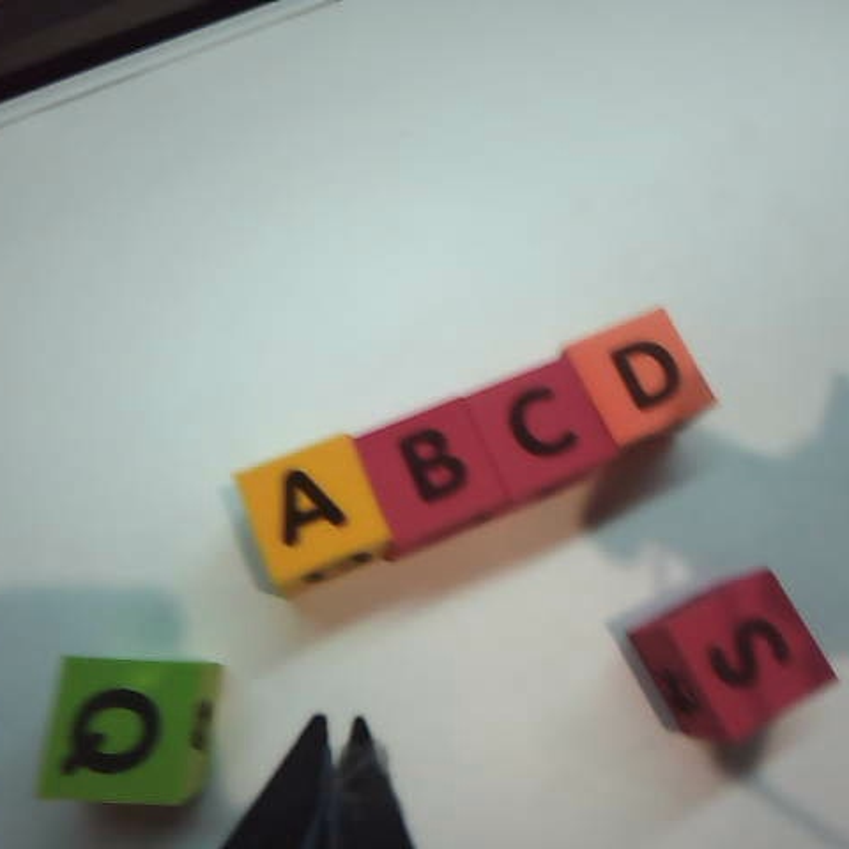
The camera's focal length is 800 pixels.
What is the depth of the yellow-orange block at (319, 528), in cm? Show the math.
True size ≈ 5.1 cm
Edge pixels: (291, 452), (335, 570)
Apparent size = sqrt((335 - 291)^2 + (570 - 452)^2) = 126 px
Distance = focal length * true size / apparent size = 800 * 5.1 / 126 = 32.4 cm
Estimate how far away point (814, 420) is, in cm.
40.2
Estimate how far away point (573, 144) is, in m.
0.444
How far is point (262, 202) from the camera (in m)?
0.423
